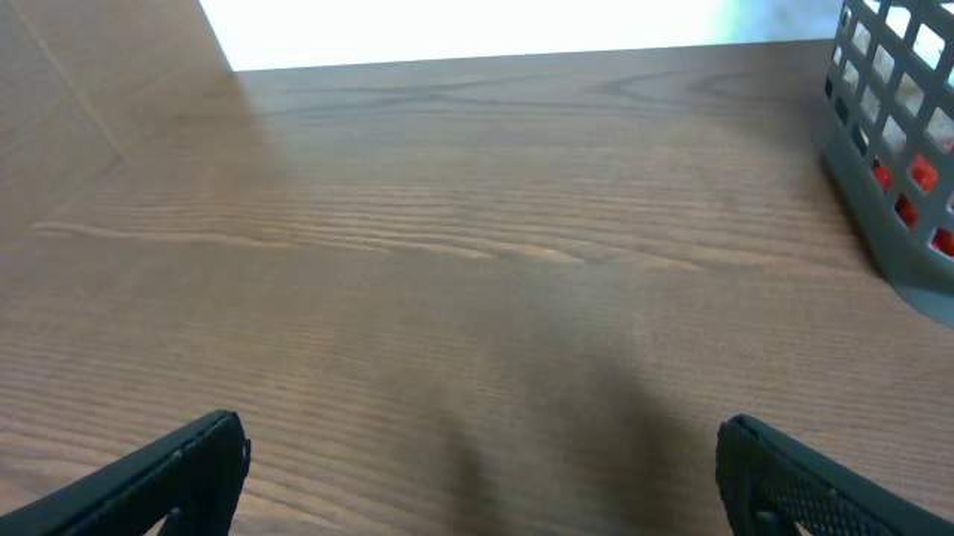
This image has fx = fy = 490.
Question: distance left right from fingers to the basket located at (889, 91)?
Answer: I'd say 215 millimeters to the right.

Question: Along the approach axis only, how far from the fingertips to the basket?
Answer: About 197 millimeters along the axis.

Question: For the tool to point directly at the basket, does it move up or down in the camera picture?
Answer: I'd say up.

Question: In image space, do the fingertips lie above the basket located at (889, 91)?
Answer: No.

